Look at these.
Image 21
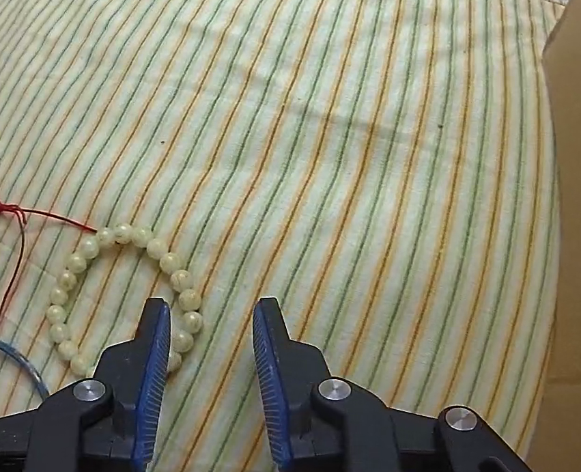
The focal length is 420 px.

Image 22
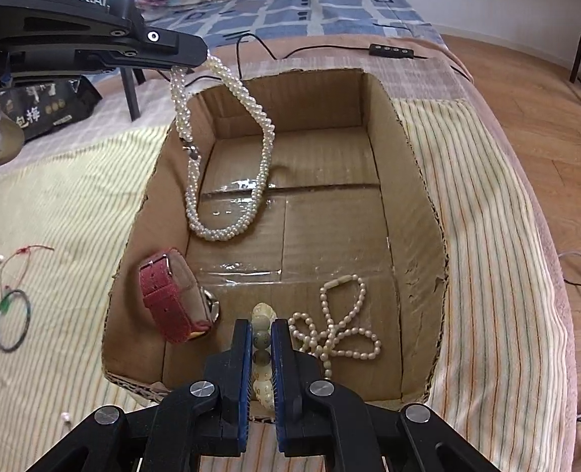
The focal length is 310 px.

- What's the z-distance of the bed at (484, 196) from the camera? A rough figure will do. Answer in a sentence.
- It's 0.23 m away.
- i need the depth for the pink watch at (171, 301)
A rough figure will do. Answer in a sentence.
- It's about 0.15 m away.
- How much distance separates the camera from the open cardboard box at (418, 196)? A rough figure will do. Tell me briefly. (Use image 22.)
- Close to 0.17 m.
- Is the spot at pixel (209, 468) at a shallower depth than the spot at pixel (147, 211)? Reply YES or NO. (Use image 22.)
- YES.
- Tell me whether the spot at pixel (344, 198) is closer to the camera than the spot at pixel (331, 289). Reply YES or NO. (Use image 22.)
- NO.
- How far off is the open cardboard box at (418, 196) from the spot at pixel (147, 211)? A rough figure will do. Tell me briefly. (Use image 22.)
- approx 0.17 m
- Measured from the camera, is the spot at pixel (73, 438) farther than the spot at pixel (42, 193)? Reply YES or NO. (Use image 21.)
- NO.
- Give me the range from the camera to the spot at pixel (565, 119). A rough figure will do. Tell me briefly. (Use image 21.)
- Roughly 0.14 m.
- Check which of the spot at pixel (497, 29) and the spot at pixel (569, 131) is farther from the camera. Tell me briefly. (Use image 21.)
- The spot at pixel (497, 29), by depth.
